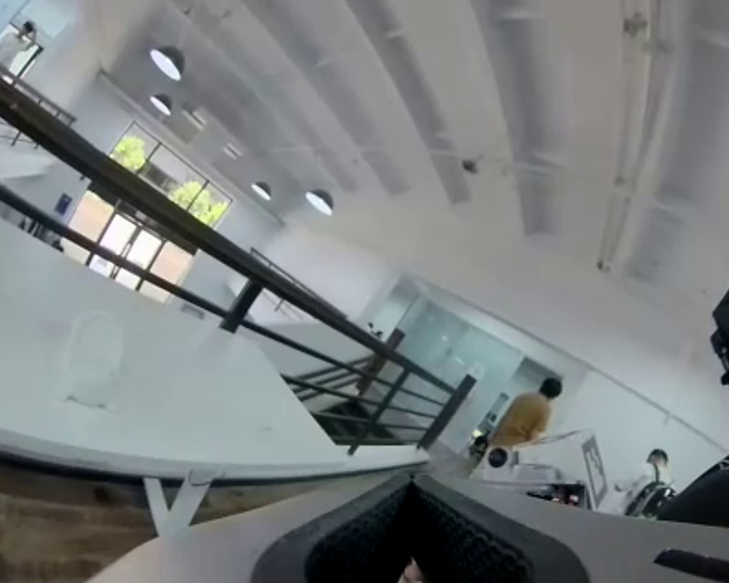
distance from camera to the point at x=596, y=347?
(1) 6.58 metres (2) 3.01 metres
2
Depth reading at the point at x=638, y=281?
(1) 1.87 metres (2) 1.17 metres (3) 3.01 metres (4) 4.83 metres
3
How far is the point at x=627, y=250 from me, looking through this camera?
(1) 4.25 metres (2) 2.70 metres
2
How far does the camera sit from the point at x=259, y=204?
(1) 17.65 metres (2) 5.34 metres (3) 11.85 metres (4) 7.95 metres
4
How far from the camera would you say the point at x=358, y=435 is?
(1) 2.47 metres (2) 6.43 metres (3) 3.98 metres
1
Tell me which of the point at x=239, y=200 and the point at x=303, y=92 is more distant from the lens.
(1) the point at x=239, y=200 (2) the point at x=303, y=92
1
